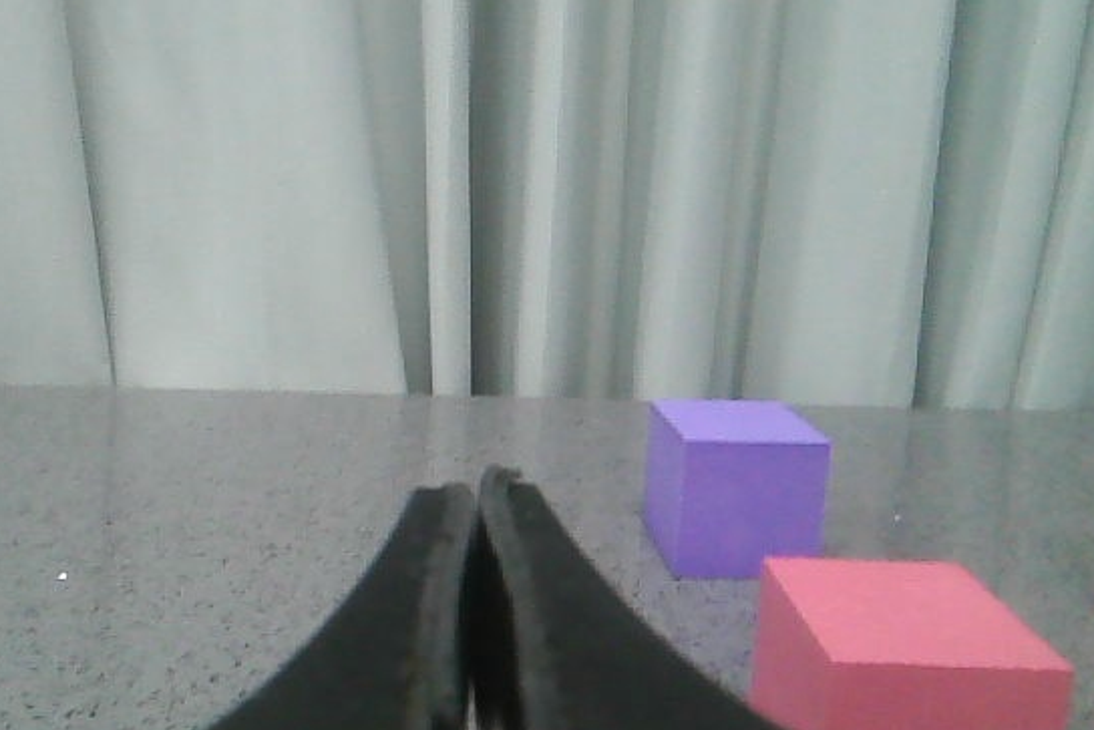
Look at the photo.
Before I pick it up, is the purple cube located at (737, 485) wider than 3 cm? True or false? True
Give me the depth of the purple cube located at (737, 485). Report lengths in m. Looks like 0.408 m.
